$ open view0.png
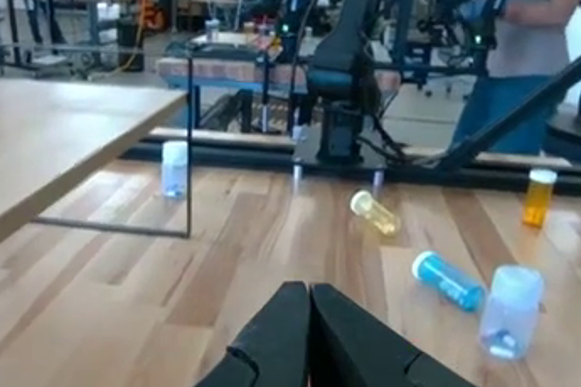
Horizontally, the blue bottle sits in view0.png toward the right.
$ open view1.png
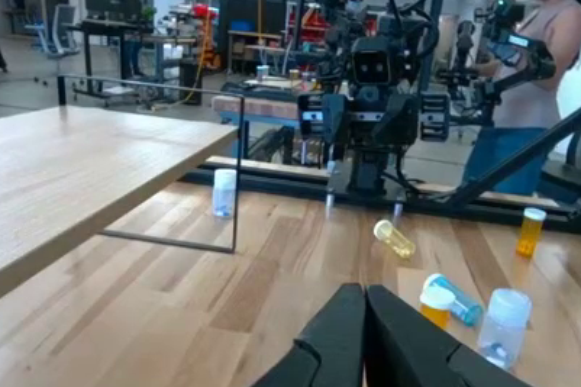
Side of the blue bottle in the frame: right.
